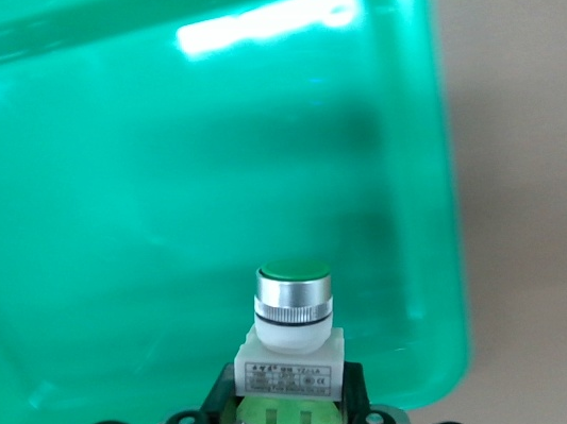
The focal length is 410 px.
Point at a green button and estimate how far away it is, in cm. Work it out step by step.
Location: (282, 269)
Edge pixels: (260, 270), (329, 270)
Span in the image = 329 - 260 = 69 px
True span ~ 2.5 cm
Distance = focal length * true span / span in the image = 410 * 2.5 / 69 = 14.9 cm
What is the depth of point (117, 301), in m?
0.257
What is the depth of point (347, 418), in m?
0.125
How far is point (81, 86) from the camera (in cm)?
21.0
